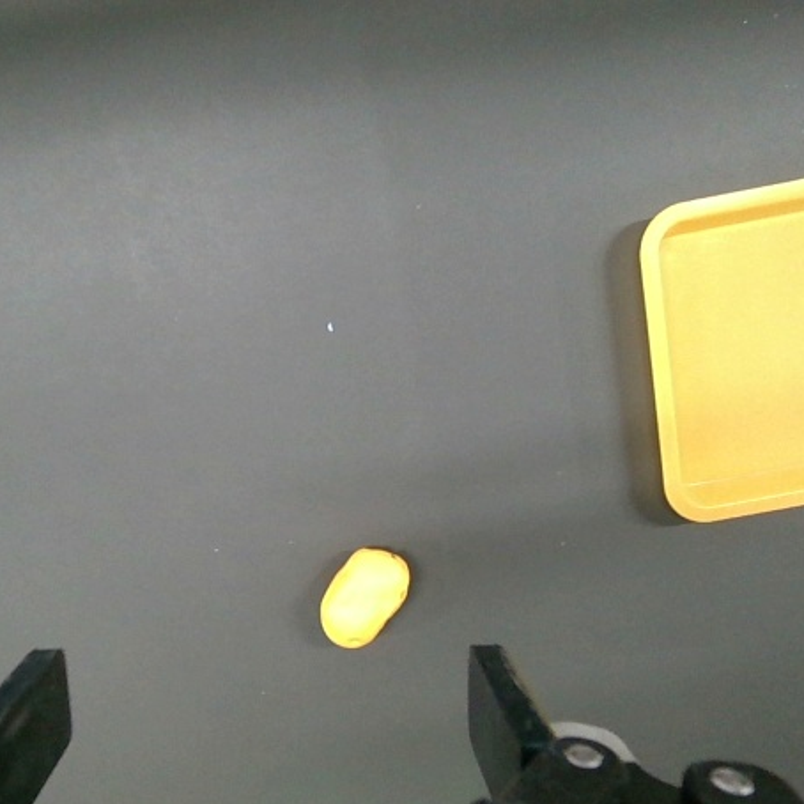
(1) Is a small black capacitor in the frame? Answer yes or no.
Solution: no
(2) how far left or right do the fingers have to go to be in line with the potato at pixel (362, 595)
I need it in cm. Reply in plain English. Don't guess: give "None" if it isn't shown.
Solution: Close to 5.0 cm to the right.
